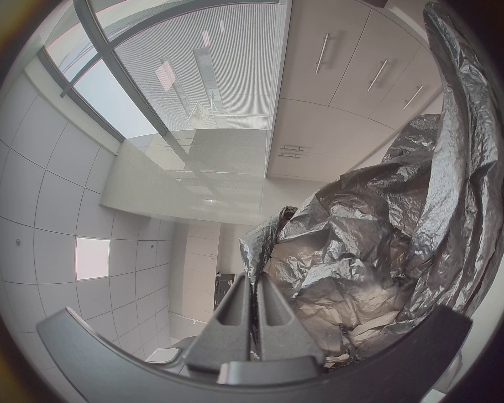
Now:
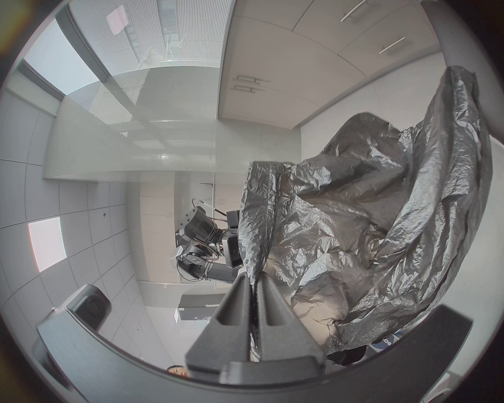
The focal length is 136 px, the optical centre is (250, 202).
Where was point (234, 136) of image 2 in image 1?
[281, 194]
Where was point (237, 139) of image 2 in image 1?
[283, 197]
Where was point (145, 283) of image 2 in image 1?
[177, 316]
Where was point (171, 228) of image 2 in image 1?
[213, 269]
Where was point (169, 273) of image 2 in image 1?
[202, 311]
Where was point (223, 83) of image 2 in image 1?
[272, 151]
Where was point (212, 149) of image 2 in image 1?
[261, 205]
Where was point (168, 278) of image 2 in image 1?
[199, 316]
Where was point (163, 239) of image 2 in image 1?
[204, 278]
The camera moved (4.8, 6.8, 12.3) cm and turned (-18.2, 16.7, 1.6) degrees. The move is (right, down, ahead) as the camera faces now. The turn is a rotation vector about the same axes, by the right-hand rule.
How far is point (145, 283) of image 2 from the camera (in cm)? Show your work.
Same point in image 1: (177, 316)
Lens distortion: too large to triangulate
Depth: about 224.1 cm
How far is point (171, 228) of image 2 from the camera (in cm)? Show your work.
Same point in image 1: (213, 269)
Lens distortion: too large to triangulate
Depth: about 229.0 cm
